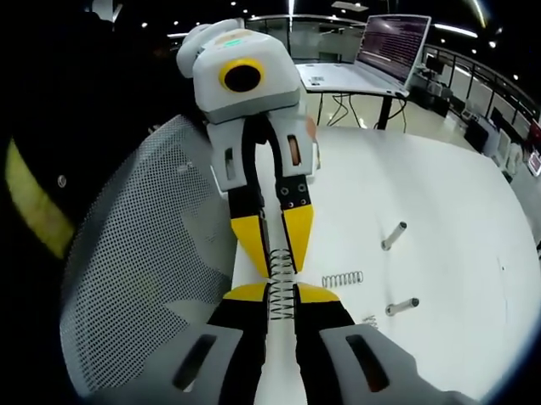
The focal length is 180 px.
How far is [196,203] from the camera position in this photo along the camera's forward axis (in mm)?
241

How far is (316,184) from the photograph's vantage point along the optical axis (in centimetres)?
31.7

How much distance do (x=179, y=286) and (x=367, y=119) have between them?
9.414ft

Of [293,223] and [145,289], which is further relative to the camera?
[145,289]

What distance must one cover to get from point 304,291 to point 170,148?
0.226 meters

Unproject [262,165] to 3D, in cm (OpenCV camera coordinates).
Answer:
(-1.7, -7.8, 36.9)

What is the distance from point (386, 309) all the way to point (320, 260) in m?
0.119

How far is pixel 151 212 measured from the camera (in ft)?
0.589

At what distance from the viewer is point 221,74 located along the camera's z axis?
0.284 ft

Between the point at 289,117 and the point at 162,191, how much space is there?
0.171 meters

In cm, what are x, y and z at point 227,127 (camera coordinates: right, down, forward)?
(-3.6, -6.2, 13.7)

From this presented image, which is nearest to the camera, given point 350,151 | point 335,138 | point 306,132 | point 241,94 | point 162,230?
point 241,94

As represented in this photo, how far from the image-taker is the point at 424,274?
17.9 cm

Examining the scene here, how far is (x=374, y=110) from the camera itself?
7.961ft

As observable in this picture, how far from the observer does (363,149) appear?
37.8 cm

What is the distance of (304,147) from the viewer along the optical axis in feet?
0.424

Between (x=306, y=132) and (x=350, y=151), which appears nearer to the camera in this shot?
(x=306, y=132)

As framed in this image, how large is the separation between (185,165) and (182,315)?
7.82 inches

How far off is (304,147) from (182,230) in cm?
18.2

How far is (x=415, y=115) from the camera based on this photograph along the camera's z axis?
244.3 centimetres

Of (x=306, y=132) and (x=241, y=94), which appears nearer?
(x=241, y=94)

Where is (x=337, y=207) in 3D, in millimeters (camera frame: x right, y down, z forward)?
(109, 8, 280)

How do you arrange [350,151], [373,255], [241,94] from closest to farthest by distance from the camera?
[241,94] < [373,255] < [350,151]
